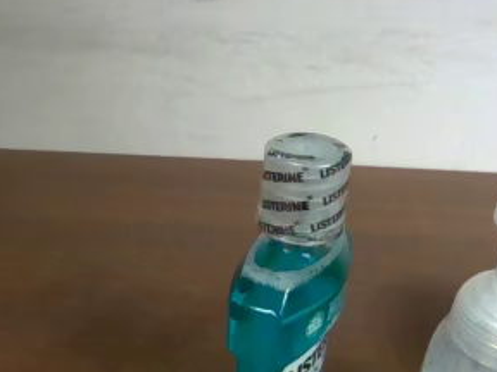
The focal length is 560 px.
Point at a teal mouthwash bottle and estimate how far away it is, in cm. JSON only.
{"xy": [290, 276], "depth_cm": 20.0}
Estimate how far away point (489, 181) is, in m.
0.601
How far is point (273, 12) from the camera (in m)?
0.549
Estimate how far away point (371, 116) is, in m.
0.598
